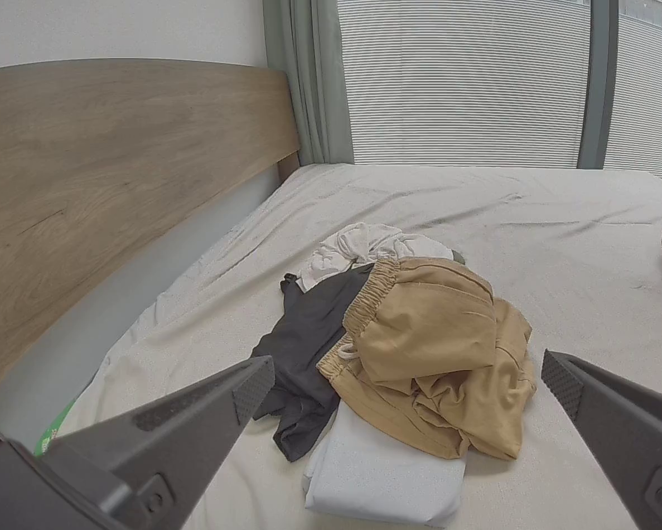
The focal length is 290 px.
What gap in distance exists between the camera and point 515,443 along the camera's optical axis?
25.6 centimetres

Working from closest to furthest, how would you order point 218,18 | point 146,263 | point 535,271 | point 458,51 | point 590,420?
point 590,420
point 535,271
point 146,263
point 218,18
point 458,51

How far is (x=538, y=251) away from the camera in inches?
22.12

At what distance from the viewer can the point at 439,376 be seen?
0.301 m

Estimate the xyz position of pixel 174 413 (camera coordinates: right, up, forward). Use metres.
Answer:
(-0.041, -0.038, 0.068)

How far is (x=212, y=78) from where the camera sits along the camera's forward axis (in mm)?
746

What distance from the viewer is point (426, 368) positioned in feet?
0.920

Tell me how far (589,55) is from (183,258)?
1.999 metres

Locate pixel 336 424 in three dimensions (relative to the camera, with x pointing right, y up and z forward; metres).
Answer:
(0.000, -0.179, 0.312)

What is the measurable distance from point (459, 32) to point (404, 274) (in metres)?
1.404

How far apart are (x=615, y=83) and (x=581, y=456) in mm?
1667

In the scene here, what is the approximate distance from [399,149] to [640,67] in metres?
1.444

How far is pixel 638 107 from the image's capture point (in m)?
0.804

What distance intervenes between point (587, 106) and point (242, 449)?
1.901 m

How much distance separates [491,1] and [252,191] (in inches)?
56.61

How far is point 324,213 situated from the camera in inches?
34.58

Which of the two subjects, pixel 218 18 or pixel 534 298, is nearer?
pixel 534 298

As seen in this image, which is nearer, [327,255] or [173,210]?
[327,255]

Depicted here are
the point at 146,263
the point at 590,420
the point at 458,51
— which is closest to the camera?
the point at 590,420

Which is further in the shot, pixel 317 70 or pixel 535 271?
pixel 317 70

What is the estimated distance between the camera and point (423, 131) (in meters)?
1.308

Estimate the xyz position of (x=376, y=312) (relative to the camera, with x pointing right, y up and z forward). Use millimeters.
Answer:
(49, -53, 316)

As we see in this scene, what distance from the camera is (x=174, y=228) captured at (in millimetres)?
712
